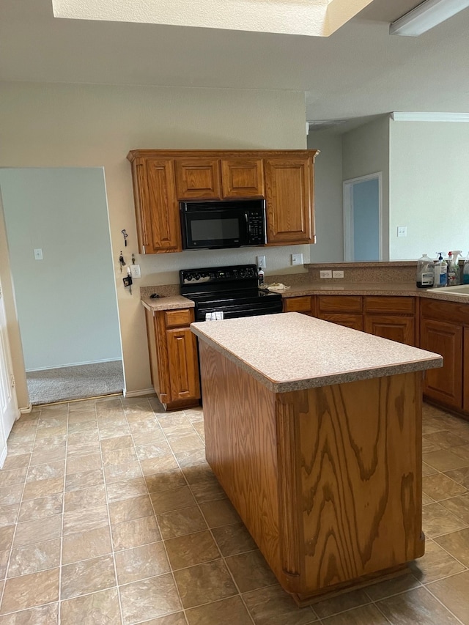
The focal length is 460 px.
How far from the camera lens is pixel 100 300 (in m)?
5.12

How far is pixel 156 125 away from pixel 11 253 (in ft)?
6.93

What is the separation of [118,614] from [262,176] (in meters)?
3.14

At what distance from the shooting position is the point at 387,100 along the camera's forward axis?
4480mm

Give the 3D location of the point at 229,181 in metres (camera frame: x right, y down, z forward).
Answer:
(-0.04, -1.05, 3.71)

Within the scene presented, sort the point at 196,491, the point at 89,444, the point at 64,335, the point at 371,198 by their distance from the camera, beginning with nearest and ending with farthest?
the point at 196,491 < the point at 89,444 < the point at 64,335 < the point at 371,198

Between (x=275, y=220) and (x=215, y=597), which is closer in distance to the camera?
(x=215, y=597)

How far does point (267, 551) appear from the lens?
178cm

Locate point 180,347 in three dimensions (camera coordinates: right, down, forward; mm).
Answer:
(-413, 269, 3547)

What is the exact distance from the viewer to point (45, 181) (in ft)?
15.6

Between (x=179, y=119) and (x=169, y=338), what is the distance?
1.81m

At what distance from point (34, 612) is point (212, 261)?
2.89 m

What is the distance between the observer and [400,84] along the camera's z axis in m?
3.97

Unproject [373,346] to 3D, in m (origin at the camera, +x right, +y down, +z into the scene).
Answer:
(0.54, 0.13, 1.81)

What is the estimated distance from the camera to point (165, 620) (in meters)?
1.61

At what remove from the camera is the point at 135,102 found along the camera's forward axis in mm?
3695

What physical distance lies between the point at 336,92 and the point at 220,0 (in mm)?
1764

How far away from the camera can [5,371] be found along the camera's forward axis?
11.1 ft

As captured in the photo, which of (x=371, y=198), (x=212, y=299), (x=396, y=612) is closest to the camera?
(x=396, y=612)

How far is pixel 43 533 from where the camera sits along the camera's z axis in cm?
215

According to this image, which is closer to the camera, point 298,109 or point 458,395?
point 458,395

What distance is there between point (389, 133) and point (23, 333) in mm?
4479

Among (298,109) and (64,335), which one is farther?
(64,335)
